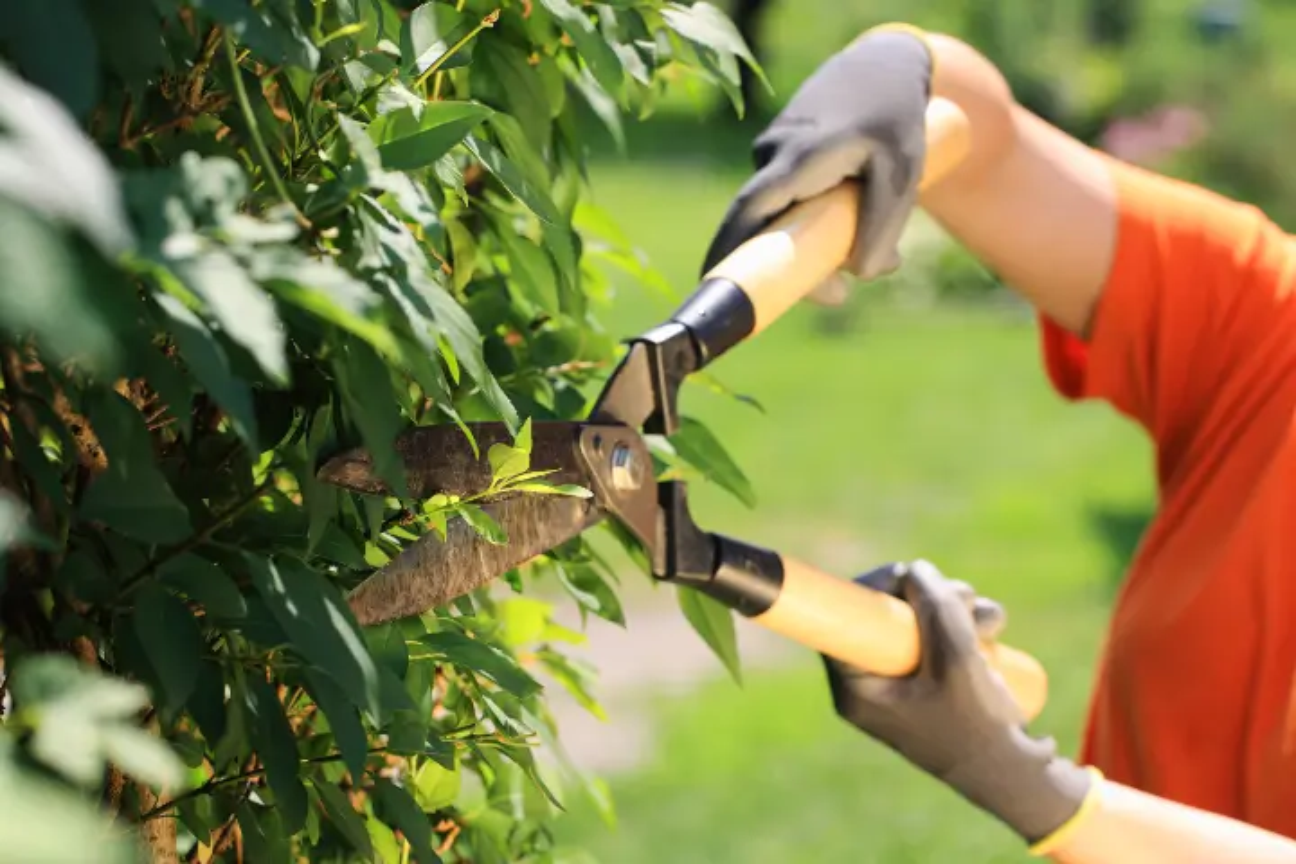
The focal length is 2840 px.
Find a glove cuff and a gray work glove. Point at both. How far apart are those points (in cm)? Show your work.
Glove cuff: pixel (1028, 787), depth ≈ 184.5 cm
Gray work glove: pixel (958, 710), depth ≈ 183.9 cm
Offset in the image plane ≈ 6.9 cm
Depth offset = 184.5 − 183.9 = 0.6 cm
Straight-line distance = √(offset in the image plane² + depth offset²) = √(6.9² + 0.6²) = 6.9 cm
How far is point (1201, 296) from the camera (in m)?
2.02
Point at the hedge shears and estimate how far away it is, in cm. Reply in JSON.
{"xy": [630, 467], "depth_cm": 163.6}
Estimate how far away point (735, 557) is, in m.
1.71
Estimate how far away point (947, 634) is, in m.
1.84
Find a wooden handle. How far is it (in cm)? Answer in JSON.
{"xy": [879, 632], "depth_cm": 181.4}
